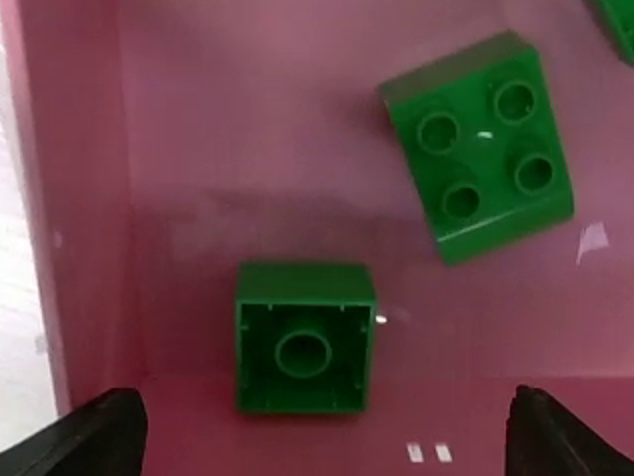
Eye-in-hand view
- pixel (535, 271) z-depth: 200 mm
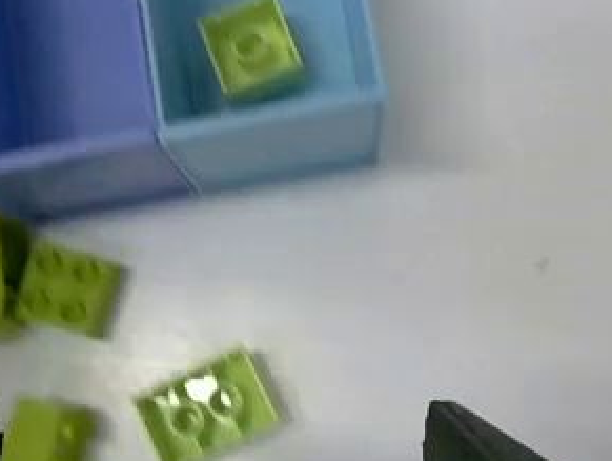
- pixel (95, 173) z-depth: 289 mm
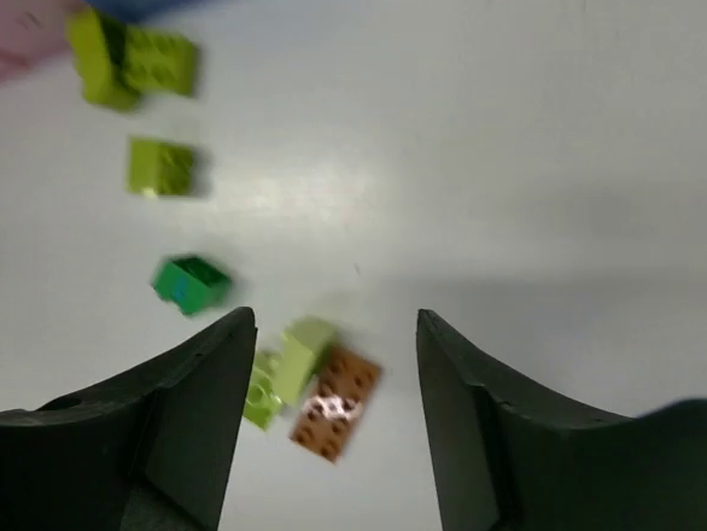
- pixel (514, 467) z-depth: 59 mm
